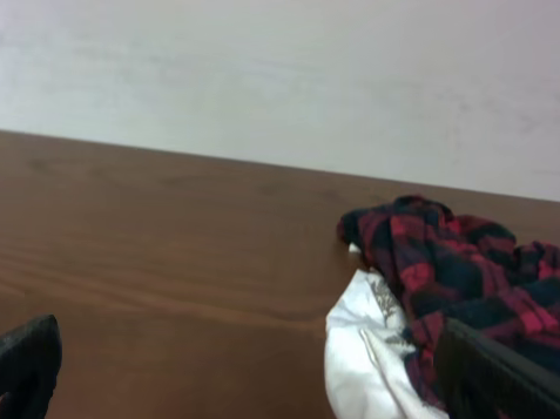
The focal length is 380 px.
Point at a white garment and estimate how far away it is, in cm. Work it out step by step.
Position in the image: (373, 353)
Edge pixels: (325, 380), (408, 343)
Span in pixels = √((408 − 325)² + (380 − 343)²) = 91 px
True span ≈ 6.9 cm
Distance = focal length × true span / span in pixels = 380 × 6.9 / 91 = 28.8 cm
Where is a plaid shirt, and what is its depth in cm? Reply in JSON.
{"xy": [473, 276], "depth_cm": 29.3}
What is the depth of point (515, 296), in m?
0.265
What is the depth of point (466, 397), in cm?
8.3
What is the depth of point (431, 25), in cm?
50.8
